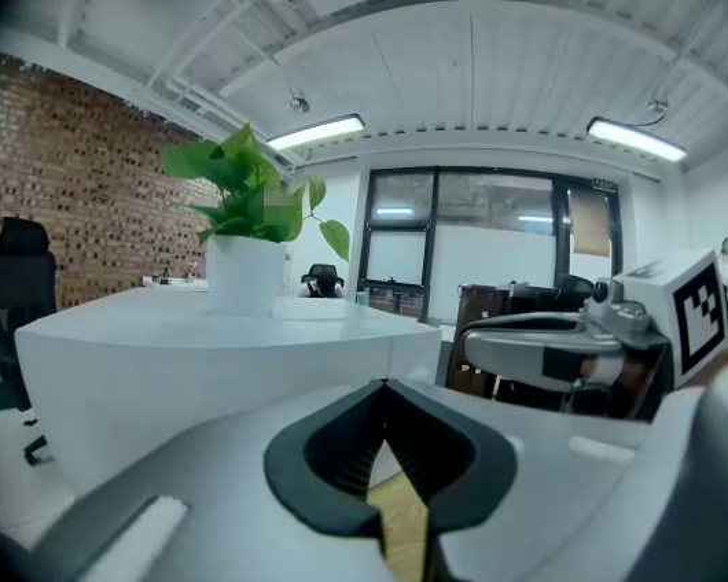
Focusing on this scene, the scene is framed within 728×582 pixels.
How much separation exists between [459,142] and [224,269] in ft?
9.110

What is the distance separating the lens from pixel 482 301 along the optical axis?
118.6cm

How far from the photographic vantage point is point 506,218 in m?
2.155

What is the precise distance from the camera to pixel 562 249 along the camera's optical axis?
6.019ft

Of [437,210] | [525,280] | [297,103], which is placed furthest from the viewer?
[437,210]

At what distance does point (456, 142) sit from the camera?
1970mm

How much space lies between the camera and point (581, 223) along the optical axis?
1.700 m

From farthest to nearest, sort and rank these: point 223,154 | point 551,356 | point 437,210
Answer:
point 437,210 > point 223,154 > point 551,356

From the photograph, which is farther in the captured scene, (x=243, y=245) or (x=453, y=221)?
(x=453, y=221)

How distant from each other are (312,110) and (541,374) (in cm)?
295.0

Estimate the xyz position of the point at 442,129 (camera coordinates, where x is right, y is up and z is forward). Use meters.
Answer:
(0.915, 1.988, 2.013)

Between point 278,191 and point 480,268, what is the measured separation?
2606 mm

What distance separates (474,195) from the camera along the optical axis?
230.2 centimetres

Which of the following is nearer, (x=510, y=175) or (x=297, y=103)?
(x=297, y=103)

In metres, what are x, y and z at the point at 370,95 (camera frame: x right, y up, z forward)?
(0.001, 2.036, 1.665)

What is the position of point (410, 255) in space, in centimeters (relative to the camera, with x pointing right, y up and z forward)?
(60.7, 46.8, 267.6)

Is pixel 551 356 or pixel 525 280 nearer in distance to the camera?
pixel 551 356

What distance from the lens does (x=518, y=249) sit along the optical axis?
6.914 feet

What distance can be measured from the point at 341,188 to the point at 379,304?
68.24 inches

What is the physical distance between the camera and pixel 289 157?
2.713 meters

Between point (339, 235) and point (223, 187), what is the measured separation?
0.570ft

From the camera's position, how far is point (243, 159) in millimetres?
183

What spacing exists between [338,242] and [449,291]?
242.7cm
